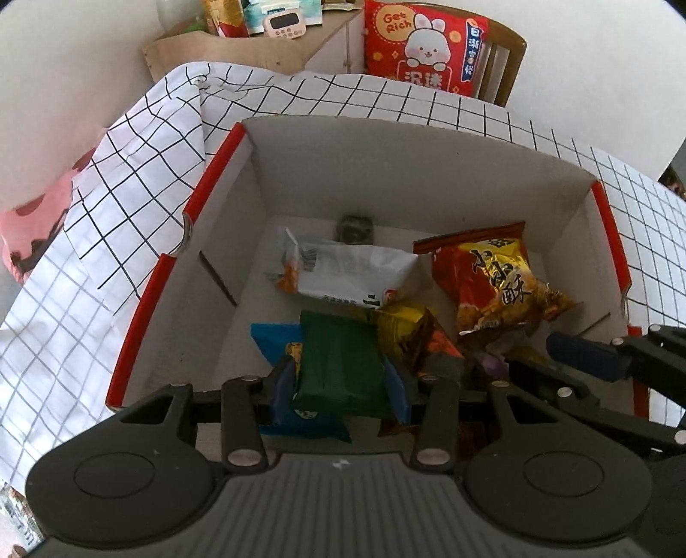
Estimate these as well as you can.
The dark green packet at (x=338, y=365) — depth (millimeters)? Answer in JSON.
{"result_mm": 154}

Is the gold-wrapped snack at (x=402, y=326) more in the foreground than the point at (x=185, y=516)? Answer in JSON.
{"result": false}

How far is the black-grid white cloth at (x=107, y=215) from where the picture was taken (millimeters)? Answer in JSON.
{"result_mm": 287}

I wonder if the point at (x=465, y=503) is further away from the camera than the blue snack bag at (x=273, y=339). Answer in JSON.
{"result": false}

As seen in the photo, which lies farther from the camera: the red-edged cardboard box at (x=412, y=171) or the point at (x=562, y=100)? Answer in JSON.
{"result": "point at (x=562, y=100)"}

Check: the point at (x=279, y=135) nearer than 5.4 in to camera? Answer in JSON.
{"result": false}

